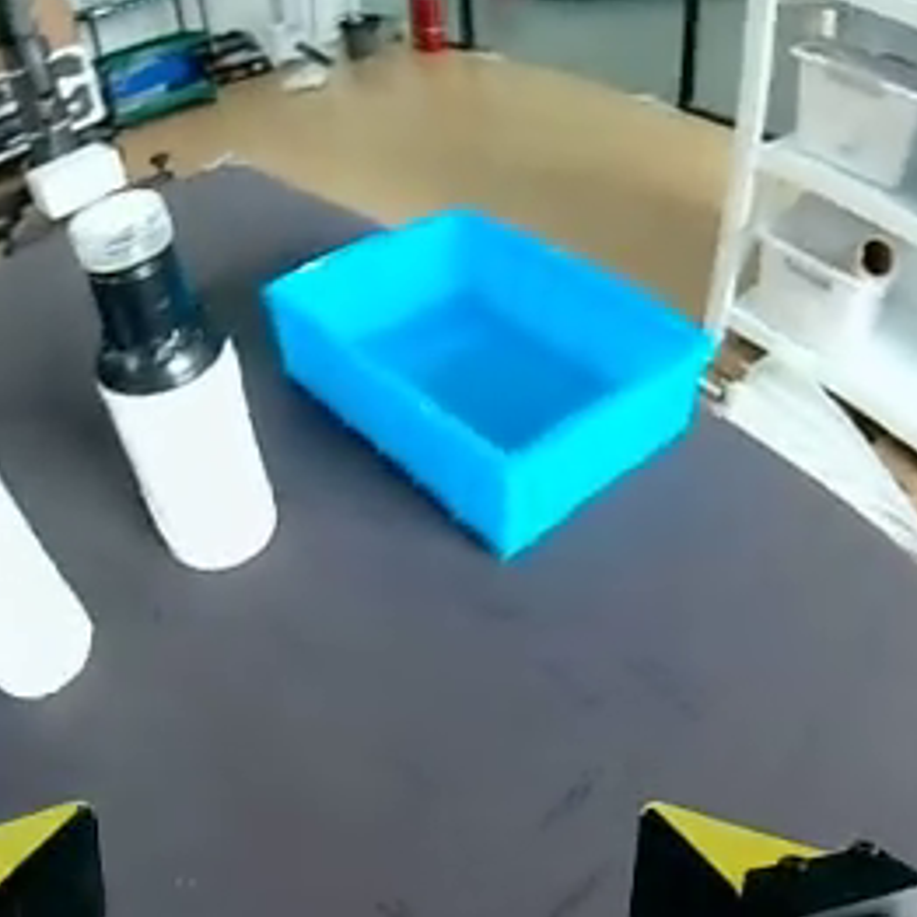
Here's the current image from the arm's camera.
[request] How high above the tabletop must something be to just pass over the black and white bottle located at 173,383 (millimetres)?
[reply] About 194 millimeters.
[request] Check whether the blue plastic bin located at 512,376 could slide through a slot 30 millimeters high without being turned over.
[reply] No.
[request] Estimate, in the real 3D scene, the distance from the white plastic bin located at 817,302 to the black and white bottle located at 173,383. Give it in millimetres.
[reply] About 1481 millimeters.
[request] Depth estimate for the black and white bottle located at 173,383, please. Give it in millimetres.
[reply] About 297 millimeters.
